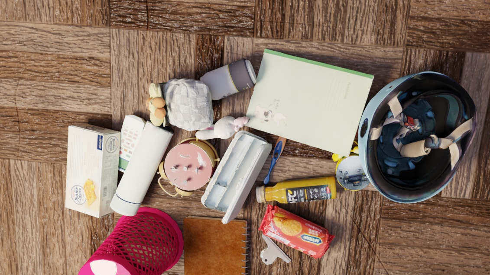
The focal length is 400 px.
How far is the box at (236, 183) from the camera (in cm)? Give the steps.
Endpoints: (265, 140), (222, 222)
Physical span ≈ 21.3 cm
Span in the image = sqrt((265 - 222)^2 + (222 - 140)^2) = 93 px
Depth = focal length * physical span / span in the image = 400 * 21.3 / 93 = 91.6 cm
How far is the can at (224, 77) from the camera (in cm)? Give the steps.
Endpoints: (200, 80), (250, 62)
Physical span ≈ 11.9 cm
Span in the image = sqrt((250 - 200)^2 + (80 - 62)^2) = 53 px
Depth = focal length * physical span / span in the image = 400 * 11.9 / 53 = 89.8 cm
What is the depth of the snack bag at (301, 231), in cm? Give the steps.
Endpoints: (263, 217), (328, 247)
Physical span ≈ 17.3 cm
Span in the image = sqrt((328 - 263)^2 + (247 - 217)^2) = 72 px
Depth = focal length * physical span / span in the image = 400 * 17.3 / 72 = 96.1 cm
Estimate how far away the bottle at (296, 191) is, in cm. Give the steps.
Endpoints: (256, 195), (336, 187)
Physical span ≈ 18.9 cm
Span in the image = sqrt((336 - 256)^2 + (195 - 187)^2) = 80 px
Depth = focal length * physical span / span in the image = 400 * 18.9 / 80 = 94.5 cm
